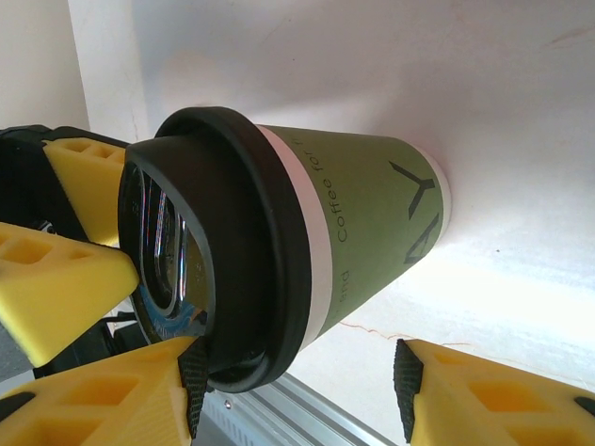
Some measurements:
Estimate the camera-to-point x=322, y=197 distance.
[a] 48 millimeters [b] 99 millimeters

b

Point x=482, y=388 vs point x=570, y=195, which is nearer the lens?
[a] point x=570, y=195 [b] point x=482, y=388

b

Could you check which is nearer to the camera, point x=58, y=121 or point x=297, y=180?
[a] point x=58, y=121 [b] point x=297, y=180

b

